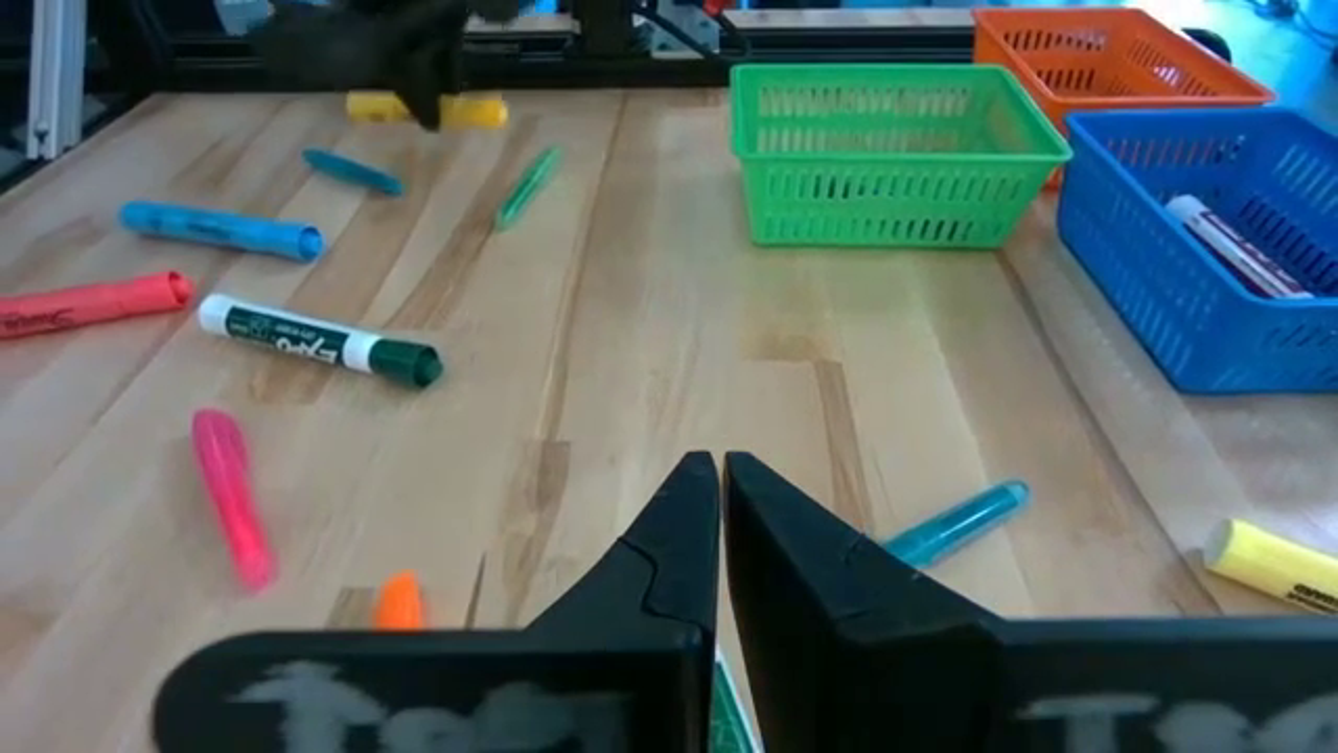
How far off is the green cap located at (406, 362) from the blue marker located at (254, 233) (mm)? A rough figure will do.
about 147 mm
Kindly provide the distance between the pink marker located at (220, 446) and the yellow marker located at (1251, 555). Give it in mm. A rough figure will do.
about 346 mm
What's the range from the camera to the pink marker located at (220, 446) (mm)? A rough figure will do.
about 252 mm
